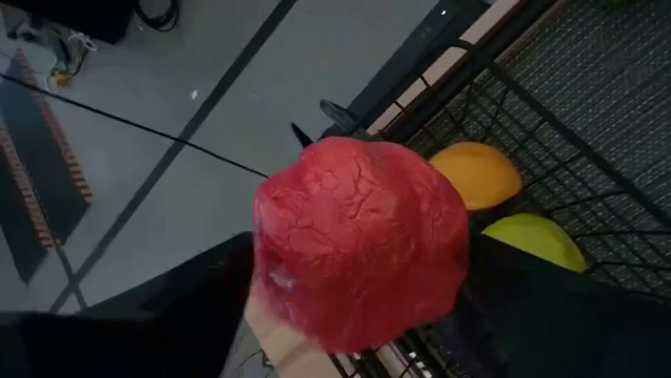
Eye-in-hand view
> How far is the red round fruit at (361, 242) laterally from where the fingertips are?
3 mm left
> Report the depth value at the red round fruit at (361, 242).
95 mm
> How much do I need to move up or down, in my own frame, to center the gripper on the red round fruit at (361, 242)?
10 mm up
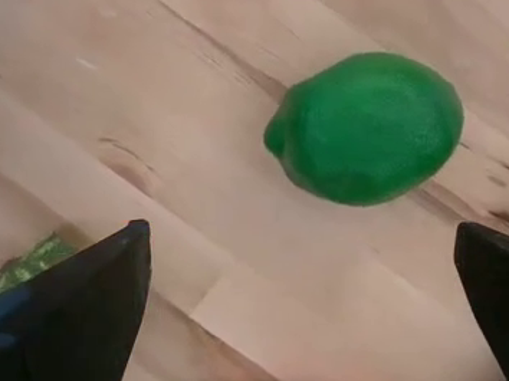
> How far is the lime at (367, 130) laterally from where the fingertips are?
30 mm right
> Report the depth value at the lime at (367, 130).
190 mm
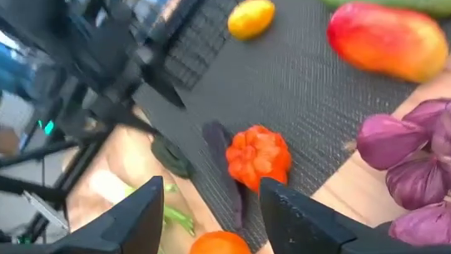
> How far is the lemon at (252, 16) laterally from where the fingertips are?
90 mm right
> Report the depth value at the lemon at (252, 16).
428 mm
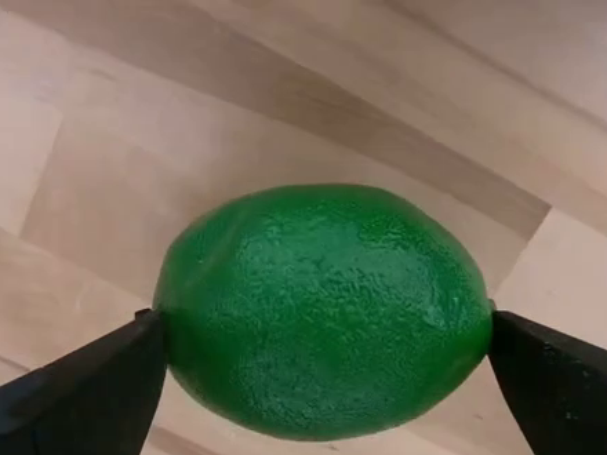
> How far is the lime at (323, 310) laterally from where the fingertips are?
4 mm left
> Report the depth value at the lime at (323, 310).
91 mm
